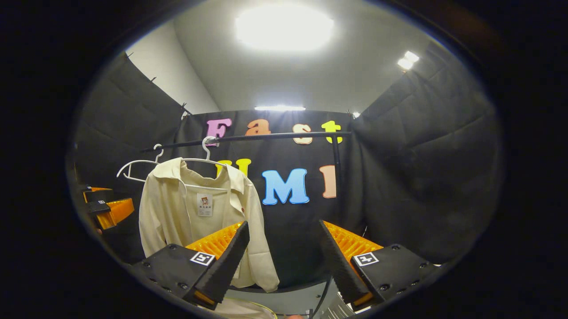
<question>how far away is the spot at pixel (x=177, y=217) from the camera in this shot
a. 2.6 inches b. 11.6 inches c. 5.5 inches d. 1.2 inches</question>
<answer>b.</answer>
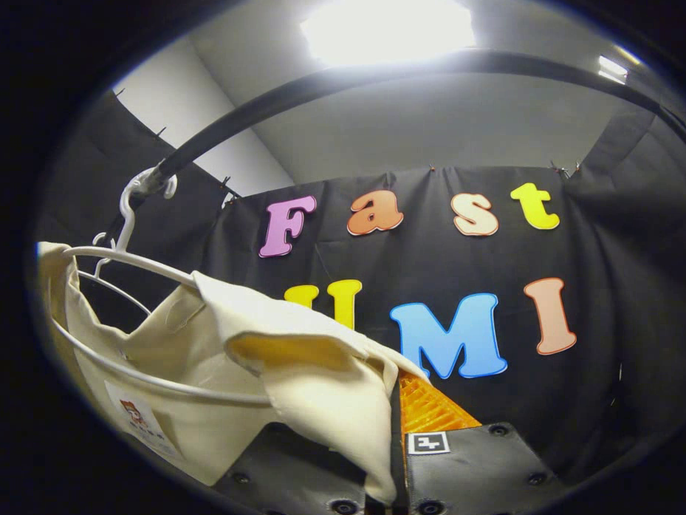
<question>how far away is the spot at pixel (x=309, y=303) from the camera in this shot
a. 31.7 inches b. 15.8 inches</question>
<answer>a.</answer>
